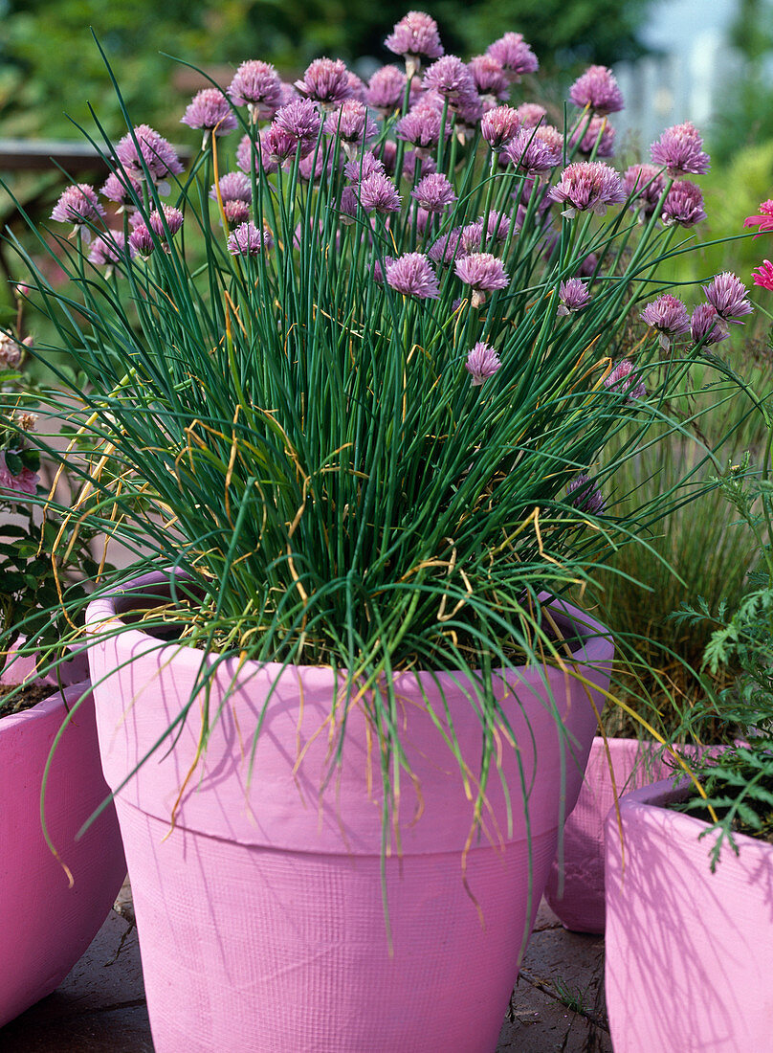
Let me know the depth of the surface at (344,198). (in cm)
84.2cm
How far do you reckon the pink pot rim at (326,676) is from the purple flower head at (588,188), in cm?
26.3cm
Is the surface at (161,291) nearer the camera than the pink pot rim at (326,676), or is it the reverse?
the pink pot rim at (326,676)
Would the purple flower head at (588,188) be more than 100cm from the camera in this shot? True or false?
false
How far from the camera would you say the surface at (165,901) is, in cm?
77.1cm
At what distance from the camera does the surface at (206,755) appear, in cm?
72.8cm
